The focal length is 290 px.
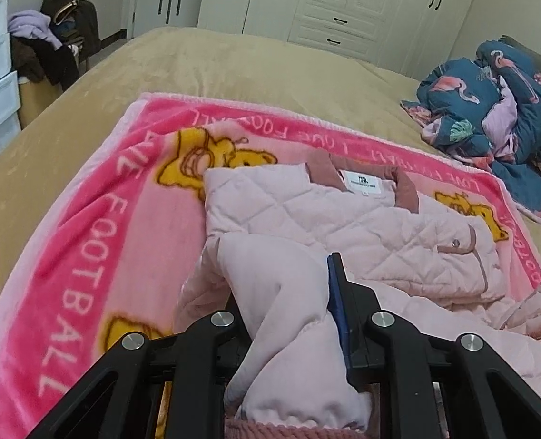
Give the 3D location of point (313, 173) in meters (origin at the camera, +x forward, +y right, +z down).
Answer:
(0.505, 0.075, -0.080)

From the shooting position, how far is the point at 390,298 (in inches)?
5.49

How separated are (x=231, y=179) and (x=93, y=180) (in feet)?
0.766

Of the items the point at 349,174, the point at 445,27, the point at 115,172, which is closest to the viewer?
the point at 115,172

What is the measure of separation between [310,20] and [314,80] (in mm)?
1539

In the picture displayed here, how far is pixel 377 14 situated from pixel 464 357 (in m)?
2.778

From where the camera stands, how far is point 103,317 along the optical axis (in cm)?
29.6

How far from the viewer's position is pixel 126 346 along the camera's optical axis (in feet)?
0.229

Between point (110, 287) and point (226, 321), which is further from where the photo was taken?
point (110, 287)

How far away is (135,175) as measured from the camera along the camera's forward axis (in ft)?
1.509

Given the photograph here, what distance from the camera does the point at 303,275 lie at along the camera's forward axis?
96 millimetres

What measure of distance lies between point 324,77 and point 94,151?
941 mm

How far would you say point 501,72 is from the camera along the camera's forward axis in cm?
85.9

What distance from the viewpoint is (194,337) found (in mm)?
76

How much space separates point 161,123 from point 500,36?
103.70 inches

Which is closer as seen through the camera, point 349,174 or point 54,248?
point 54,248

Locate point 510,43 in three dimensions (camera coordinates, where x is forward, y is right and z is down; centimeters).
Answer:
(122.8, 164.3, -119.1)

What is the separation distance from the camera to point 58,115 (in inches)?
21.74

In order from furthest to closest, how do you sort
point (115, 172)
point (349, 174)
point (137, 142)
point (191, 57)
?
1. point (191, 57)
2. point (349, 174)
3. point (137, 142)
4. point (115, 172)

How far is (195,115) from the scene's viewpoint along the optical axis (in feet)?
2.004

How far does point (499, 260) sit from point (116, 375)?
0.702 meters

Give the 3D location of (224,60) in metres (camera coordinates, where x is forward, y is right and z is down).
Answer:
(0.990, -0.187, -0.597)
